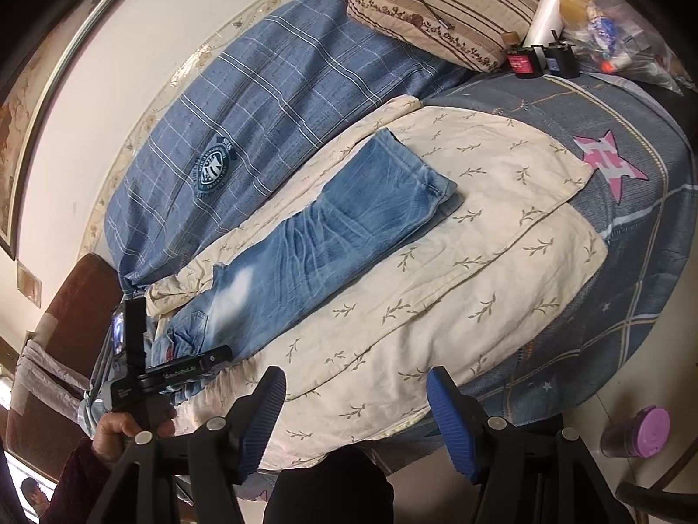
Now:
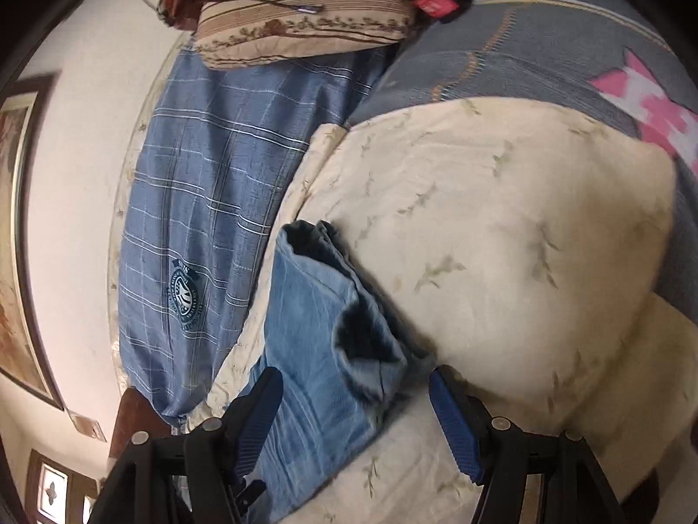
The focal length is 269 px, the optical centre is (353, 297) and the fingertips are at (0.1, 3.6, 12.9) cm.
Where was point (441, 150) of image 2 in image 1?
[488, 134]
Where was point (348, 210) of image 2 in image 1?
[417, 143]
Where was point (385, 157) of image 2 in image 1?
[451, 127]
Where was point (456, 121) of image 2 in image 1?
[500, 125]
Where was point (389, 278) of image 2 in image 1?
[443, 171]
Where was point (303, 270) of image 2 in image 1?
[393, 151]
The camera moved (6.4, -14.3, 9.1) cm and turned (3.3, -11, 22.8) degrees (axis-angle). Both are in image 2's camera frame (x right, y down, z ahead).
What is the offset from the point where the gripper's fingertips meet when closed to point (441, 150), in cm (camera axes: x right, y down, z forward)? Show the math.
Match in image 1: (488, 134)
Lens distortion: too large to triangulate
Depth ≈ 13.5 cm
Right of the camera ≈ 5.2 cm
Down from the camera ≈ -8.7 cm
From the fingertips = (right, down, depth) - fingertips = (5.2, -8.7, 13.5) - (0.1, 3.6, 12.9) = (5.1, -12.3, 0.6) cm
Would closing now pinch that exact spot? no
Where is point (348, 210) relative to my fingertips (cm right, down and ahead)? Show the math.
Match in image 1: (417, 143)
Lens distortion: too large to triangulate
Depth ≈ 21.6 cm
Right of the camera ≈ -0.4 cm
Down from the camera ≈ -7.3 cm
From the fingertips = (right, down, depth) - fingertips = (-0.4, -7.3, 21.6) - (0.1, 3.6, 12.9) = (-0.5, -10.9, 8.7) cm
Would closing now pinch that exact spot? no
